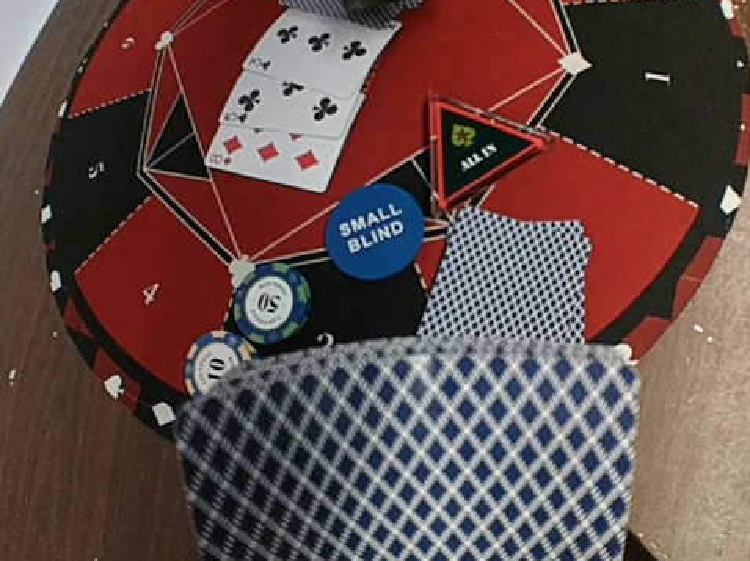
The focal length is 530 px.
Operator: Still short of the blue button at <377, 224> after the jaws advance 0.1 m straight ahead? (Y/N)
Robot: Y
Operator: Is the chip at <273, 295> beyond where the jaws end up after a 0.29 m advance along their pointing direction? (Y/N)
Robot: N
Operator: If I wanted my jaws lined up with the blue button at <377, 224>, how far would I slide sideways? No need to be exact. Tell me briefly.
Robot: Something like 0.03 m left.
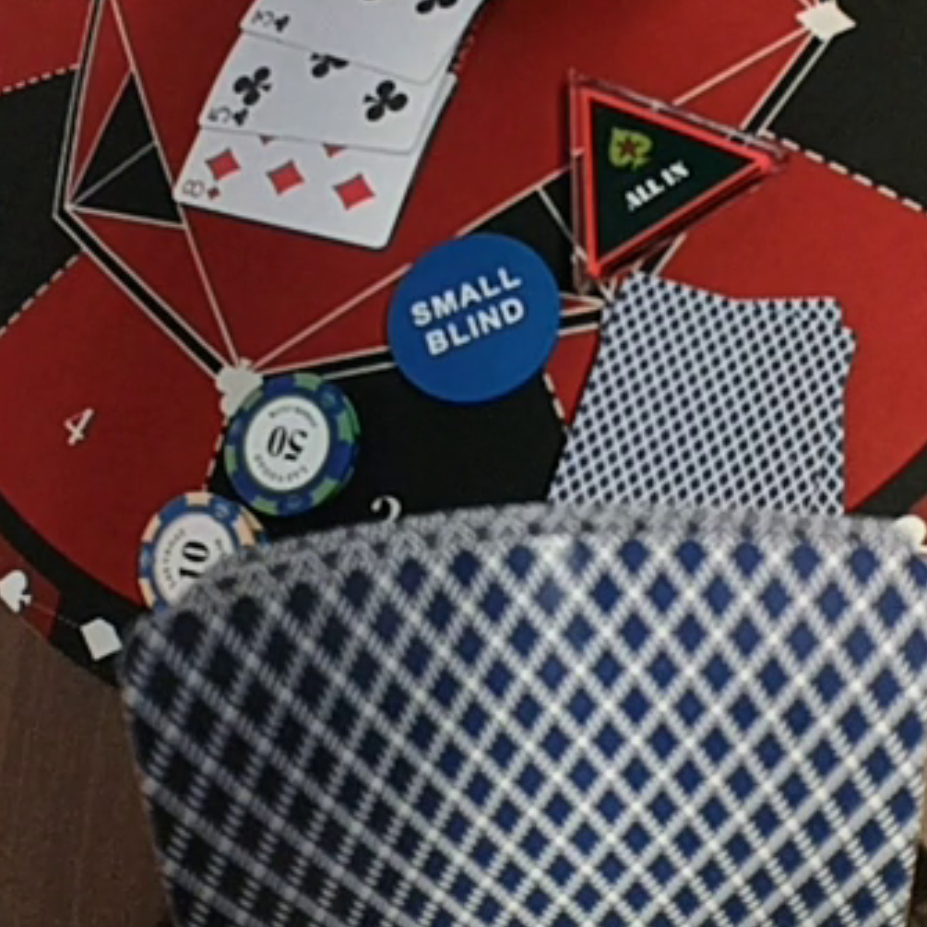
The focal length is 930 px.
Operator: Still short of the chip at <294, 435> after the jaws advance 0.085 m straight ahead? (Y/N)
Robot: Y
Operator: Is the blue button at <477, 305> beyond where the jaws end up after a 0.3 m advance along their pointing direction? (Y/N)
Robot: N
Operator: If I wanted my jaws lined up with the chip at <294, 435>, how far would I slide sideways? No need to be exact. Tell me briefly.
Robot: Something like 0.08 m left.
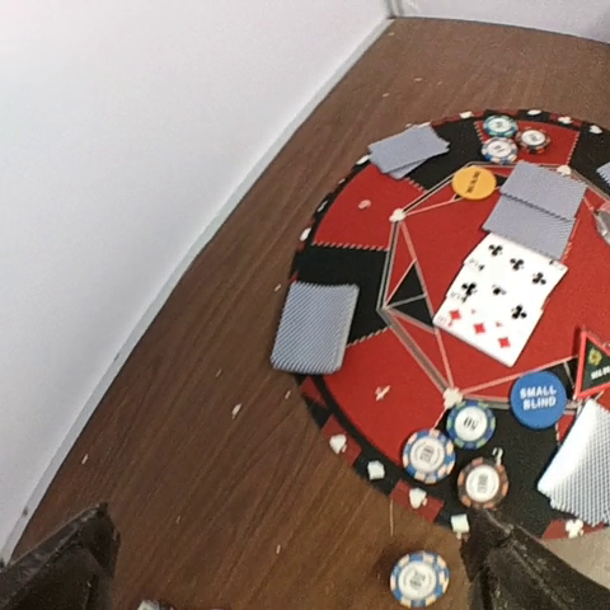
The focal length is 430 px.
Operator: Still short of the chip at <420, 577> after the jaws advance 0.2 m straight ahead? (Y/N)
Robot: N
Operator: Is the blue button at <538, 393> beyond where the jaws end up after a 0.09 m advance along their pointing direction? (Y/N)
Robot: Y
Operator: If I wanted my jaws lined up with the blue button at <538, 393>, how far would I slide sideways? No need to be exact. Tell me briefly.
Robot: Something like 0.20 m right.
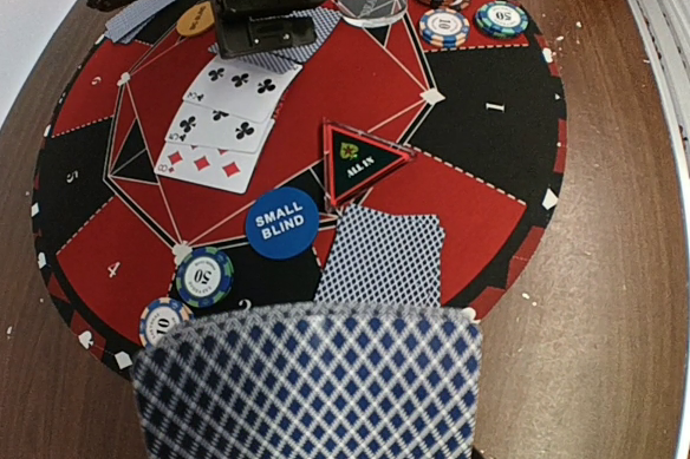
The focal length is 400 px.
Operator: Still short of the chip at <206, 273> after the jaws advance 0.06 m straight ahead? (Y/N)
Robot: Y
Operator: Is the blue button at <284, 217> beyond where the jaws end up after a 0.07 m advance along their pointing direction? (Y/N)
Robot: Y
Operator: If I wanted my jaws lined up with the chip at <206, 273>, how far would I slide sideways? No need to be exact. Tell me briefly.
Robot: Something like 0.08 m left.
